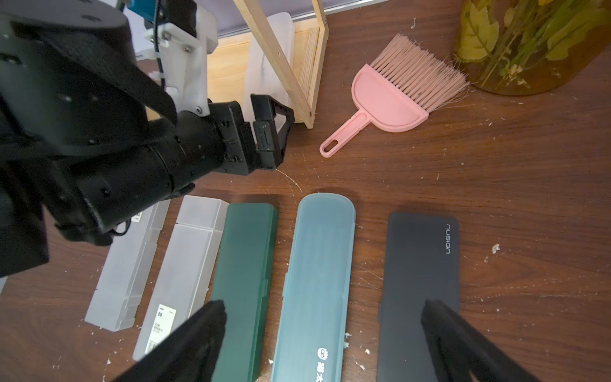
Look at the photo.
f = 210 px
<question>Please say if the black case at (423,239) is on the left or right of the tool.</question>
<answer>right</answer>
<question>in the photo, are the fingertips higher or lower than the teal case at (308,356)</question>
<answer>Higher.</answer>
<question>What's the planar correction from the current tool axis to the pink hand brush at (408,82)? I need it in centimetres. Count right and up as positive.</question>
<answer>13.1, 8.1</answer>
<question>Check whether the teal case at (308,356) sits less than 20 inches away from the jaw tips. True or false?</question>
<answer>True.</answer>
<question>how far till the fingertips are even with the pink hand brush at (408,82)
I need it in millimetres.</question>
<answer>271</answer>
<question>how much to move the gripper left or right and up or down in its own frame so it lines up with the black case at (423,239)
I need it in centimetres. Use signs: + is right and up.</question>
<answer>11.3, -5.3</answer>
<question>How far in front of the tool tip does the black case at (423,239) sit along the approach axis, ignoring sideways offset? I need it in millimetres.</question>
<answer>117</answer>
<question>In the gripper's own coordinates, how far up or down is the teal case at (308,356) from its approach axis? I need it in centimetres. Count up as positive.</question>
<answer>-16.0</answer>
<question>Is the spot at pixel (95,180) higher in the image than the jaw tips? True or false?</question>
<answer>True.</answer>
